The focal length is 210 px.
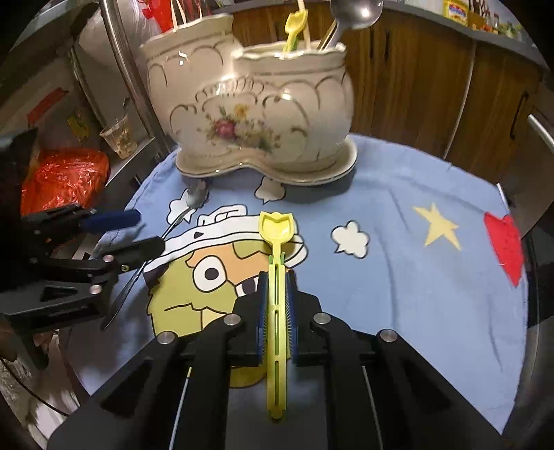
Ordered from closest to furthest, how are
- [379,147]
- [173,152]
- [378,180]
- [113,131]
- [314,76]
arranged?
1. [314,76]
2. [378,180]
3. [379,147]
4. [173,152]
5. [113,131]

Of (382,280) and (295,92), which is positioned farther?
(382,280)

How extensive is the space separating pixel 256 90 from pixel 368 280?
0.147 meters

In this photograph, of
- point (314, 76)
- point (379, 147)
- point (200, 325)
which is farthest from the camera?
point (379, 147)

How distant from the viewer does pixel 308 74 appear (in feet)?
0.336

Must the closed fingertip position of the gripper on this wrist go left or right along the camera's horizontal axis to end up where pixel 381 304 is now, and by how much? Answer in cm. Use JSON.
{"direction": "right", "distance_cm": 7.0}

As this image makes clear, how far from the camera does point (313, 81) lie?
0.106m

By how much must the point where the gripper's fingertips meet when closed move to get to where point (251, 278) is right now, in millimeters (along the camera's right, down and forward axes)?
(-17, -1, 17)

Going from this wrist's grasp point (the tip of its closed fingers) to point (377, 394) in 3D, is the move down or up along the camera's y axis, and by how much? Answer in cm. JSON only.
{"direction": "down", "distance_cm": 2.0}

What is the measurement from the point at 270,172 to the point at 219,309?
11.3 centimetres

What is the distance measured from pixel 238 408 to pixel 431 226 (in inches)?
7.67

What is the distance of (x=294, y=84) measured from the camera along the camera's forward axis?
4.20 inches

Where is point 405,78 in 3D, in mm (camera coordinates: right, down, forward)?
(537, -609, 583)

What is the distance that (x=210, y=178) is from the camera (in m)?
0.212

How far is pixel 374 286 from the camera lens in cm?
12.9

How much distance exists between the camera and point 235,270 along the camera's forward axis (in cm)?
15.1

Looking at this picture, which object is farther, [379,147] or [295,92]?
[379,147]

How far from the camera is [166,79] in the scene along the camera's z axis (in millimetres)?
112

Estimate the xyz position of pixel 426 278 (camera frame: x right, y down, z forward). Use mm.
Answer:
(111, 38, 123)

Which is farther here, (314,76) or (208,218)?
(208,218)

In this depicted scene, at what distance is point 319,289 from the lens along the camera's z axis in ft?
0.443

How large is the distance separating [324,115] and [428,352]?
17.1cm

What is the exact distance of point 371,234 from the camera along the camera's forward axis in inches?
6.00

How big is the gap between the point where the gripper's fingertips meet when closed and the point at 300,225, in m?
0.058

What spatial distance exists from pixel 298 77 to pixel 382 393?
15.6 centimetres

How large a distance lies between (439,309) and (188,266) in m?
0.192

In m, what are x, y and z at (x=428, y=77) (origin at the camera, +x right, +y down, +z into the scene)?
(0.618, -0.604, 0.520)
